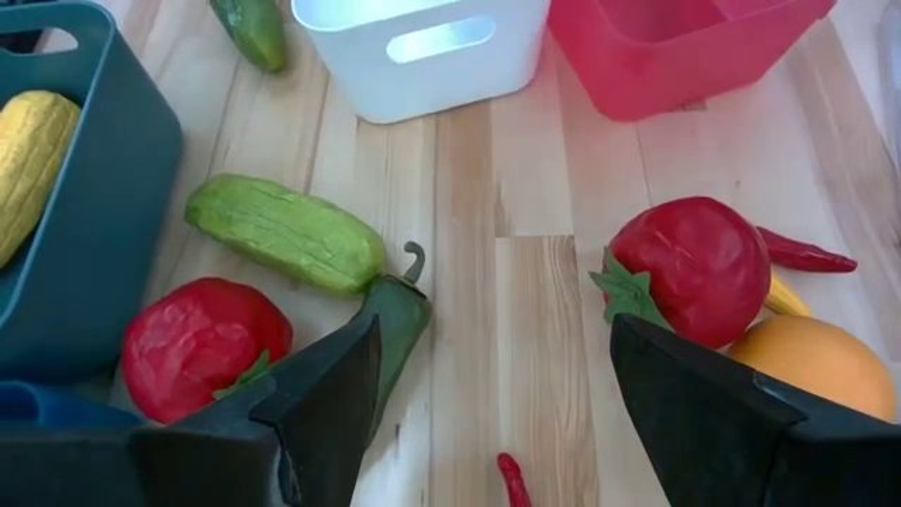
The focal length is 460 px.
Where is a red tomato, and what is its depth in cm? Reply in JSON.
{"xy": [697, 268], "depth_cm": 17.6}
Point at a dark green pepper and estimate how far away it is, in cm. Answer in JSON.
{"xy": [392, 324], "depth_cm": 21.0}
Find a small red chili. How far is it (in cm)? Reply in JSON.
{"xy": [514, 479], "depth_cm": 20.4}
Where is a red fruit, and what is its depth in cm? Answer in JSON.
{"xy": [204, 345], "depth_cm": 18.6}
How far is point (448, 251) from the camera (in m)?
0.26
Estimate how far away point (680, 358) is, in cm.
8.0
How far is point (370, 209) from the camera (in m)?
0.27
